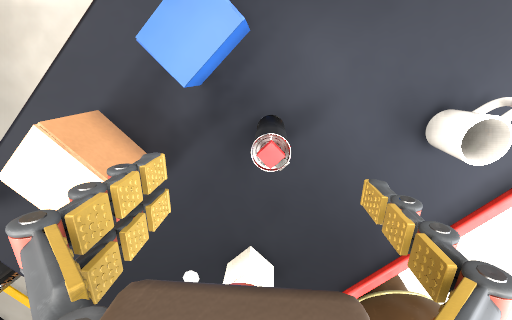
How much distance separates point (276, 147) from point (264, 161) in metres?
0.019

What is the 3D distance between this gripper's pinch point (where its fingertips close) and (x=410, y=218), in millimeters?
87

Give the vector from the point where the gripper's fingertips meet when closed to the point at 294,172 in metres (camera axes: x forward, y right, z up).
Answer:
(0.215, 0.056, -0.001)

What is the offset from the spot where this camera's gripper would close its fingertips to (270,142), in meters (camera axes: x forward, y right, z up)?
(0.070, 0.009, 0.035)

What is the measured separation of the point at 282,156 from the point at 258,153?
2.4 centimetres

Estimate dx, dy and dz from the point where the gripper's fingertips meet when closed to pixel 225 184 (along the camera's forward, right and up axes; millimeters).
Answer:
(229, -55, -22)

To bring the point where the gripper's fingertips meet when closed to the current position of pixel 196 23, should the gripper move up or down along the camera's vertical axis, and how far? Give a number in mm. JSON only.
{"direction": "up", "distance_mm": 162}

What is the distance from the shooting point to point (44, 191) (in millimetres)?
299

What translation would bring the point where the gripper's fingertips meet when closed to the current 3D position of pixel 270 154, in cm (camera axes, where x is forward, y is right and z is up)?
(7.2, 0.9, 2.4)

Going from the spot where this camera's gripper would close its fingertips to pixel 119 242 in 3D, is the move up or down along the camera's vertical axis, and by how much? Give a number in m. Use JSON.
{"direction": "down", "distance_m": 0.025}

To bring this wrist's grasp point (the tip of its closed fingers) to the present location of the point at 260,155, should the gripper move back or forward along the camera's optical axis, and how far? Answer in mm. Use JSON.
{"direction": "forward", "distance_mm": 73}

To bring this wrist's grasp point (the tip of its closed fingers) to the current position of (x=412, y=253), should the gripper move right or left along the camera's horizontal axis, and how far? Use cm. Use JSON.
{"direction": "right", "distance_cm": 6.4}

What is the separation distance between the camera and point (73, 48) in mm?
341

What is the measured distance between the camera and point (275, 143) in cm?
25.0

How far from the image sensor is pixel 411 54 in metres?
0.319

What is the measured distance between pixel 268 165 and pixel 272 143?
0.91 inches

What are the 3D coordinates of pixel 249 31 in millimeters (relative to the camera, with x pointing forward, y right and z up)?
(321, -9, 169)

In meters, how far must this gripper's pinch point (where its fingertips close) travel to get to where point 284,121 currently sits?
0.207

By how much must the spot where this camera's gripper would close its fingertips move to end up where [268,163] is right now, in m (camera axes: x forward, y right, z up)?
(0.075, 0.007, 0.015)

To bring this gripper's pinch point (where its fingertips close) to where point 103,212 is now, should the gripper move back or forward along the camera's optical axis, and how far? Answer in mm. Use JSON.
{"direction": "back", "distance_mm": 61}
